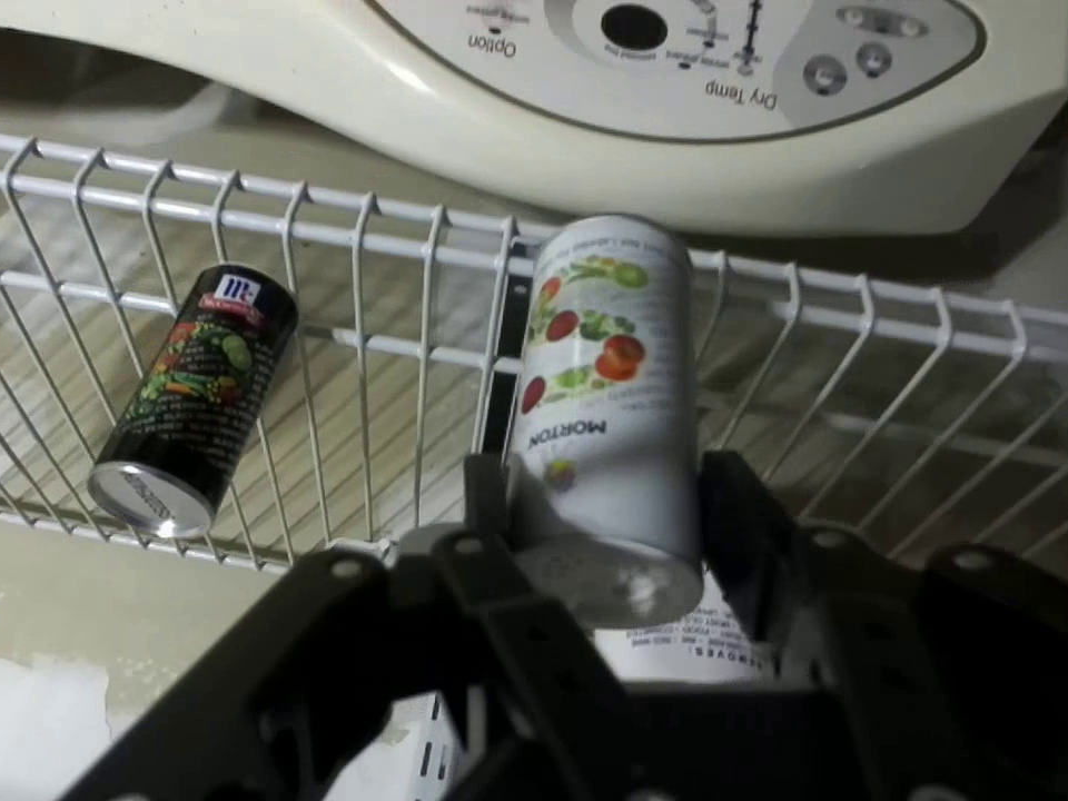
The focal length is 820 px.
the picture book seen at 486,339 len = can't see any picture book
